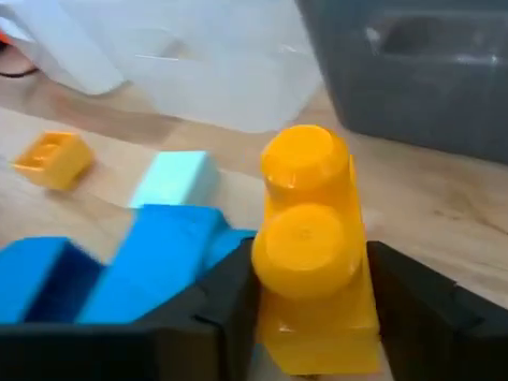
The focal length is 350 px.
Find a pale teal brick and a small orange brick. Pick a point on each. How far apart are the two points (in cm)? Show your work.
Pale teal brick: at (176, 177), depth: about 18.0 cm
Small orange brick: at (54, 159), depth: about 21.1 cm
Gap across the image: about 8.5 cm
Depth gap = 21.1 - 18.0 = 3.1 cm
Distance = sqrt(gap across the image^2 + depth gap^2) = sqrt(8.5^2 + 3.1^2) = 9.0 cm
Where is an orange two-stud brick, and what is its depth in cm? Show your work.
Location: (308, 252)
Edge pixels: (251, 255), (365, 247)
Apparent size = sqrt((365 - 251)^2 + (255 - 247)^2) = 114 px
Real size: about 2.6 cm
Distance from the camera = focal length * real size / apparent size = 350 * 2.6 / 114 = 8.0 cm
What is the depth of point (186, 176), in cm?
17.9
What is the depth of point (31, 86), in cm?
35.1
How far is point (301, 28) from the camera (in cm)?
17.6
